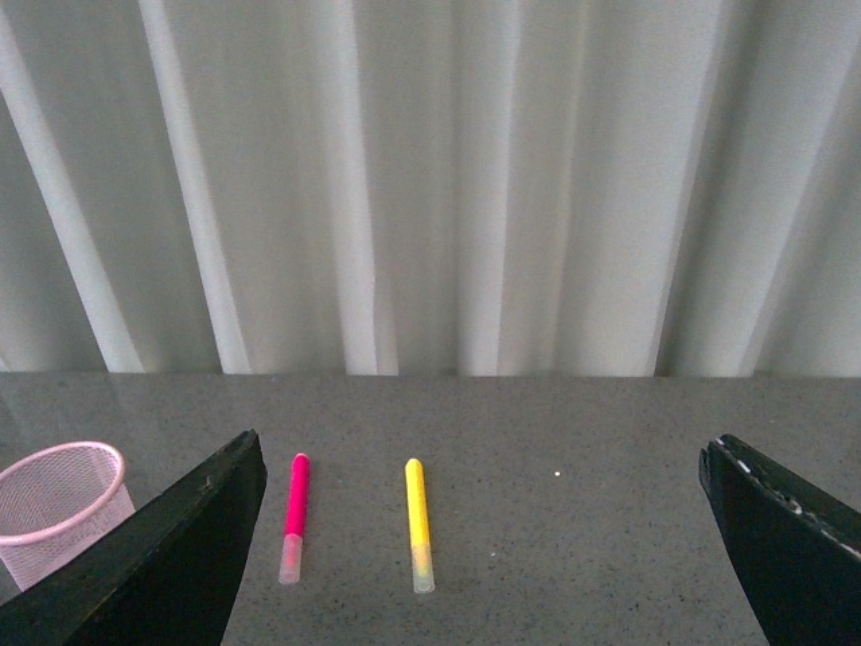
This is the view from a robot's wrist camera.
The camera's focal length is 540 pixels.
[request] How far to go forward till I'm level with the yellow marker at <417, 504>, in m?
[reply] 0.244 metres
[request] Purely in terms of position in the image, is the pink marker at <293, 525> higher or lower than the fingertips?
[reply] lower
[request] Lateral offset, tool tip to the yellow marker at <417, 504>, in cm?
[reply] 2.0 centimetres to the left
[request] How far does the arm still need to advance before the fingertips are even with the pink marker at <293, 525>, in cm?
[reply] 22.3 centimetres
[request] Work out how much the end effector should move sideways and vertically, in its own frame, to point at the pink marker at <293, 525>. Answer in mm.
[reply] 122 millimetres to the left, 290 millimetres down
